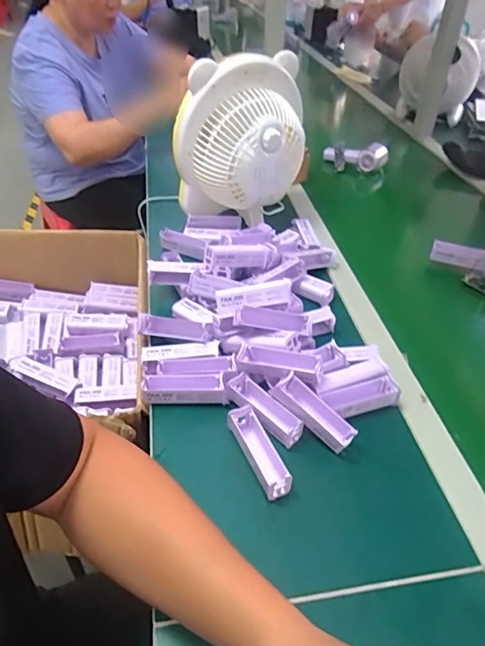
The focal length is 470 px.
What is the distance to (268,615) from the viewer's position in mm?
310

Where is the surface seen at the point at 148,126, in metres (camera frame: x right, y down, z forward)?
(-0.276, -0.578, 1.391)

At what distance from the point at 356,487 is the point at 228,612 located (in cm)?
22.0

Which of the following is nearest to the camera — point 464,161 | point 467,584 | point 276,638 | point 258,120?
point 276,638

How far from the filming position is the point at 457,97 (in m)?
1.35

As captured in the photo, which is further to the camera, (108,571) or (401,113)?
(401,113)

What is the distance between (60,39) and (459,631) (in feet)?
4.78

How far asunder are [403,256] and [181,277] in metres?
1.23

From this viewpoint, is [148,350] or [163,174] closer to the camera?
[148,350]

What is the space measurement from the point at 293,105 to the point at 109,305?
47.9 cm

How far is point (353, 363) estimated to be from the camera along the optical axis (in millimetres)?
592

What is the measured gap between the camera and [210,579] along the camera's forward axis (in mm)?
341

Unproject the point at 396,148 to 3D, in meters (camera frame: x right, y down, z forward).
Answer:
(0.479, -0.543, 1.469)

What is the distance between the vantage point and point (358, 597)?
41.3cm

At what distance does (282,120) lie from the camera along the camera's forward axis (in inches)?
30.82

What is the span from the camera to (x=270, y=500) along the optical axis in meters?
0.48

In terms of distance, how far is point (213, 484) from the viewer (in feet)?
1.66

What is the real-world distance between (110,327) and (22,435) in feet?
1.55

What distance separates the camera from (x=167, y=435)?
0.55 metres

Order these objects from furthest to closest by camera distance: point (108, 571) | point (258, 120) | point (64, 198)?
point (64, 198)
point (258, 120)
point (108, 571)

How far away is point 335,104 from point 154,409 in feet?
8.26

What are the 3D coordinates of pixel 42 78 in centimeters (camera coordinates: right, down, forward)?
(-48.9, -59.9, 115.8)

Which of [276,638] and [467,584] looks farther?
[467,584]
